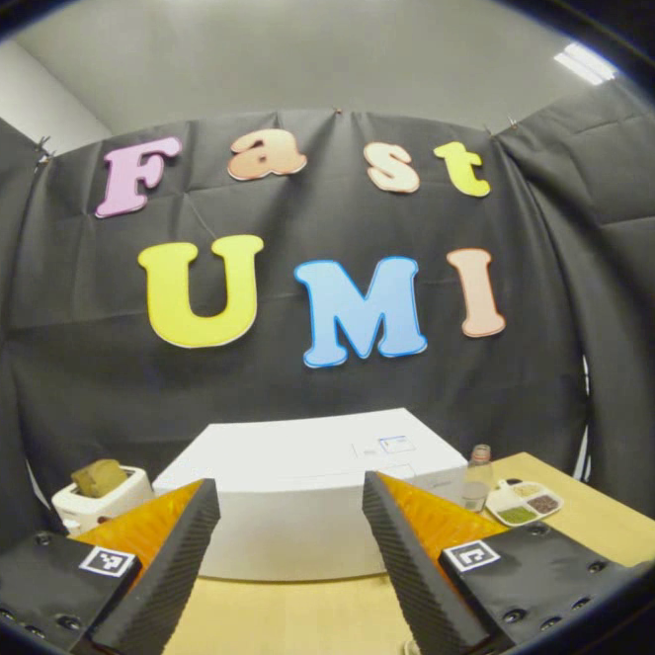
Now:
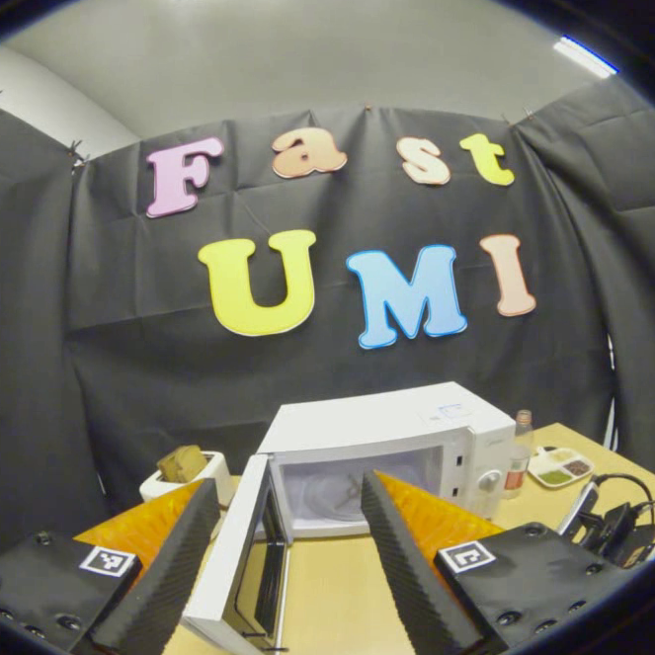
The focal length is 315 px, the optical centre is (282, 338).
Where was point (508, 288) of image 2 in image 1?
[475, 307]
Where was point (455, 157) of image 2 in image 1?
[427, 165]
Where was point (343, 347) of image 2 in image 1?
[286, 364]
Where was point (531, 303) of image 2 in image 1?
[499, 324]
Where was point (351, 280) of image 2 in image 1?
[299, 291]
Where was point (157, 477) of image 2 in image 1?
[72, 490]
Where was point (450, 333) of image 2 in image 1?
[407, 354]
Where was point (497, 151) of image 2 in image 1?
[474, 161]
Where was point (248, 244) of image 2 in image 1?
[190, 248]
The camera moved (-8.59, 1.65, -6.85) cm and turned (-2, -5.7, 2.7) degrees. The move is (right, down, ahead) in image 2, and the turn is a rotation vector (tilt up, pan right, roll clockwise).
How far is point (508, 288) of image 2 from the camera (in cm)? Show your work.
In image 1: (475, 307)
Lens distortion: too large to triangulate
Estimated depth ≈ 88.3 cm
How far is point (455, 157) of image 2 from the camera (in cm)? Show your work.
In image 1: (427, 165)
Lens distortion: too large to triangulate
Estimated depth ≈ 93.5 cm
